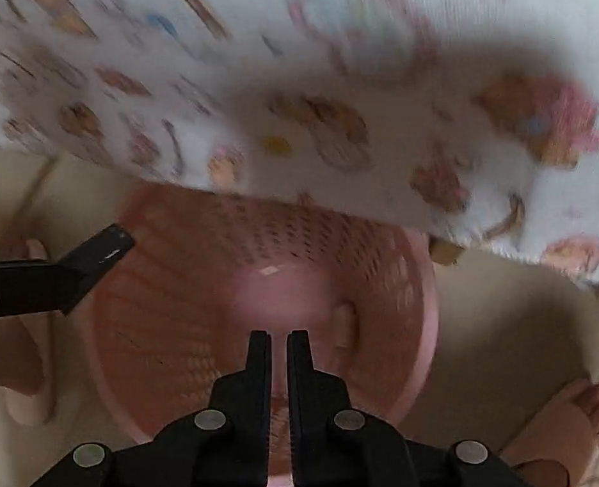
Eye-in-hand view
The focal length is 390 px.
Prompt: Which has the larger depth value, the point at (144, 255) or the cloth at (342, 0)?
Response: point at (144, 255)

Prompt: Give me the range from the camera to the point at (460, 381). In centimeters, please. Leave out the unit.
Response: 39.6

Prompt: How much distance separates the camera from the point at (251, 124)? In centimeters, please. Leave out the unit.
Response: 15.1

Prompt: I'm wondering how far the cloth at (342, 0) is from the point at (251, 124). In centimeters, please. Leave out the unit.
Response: 8.6

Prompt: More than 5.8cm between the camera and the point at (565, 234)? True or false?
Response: true

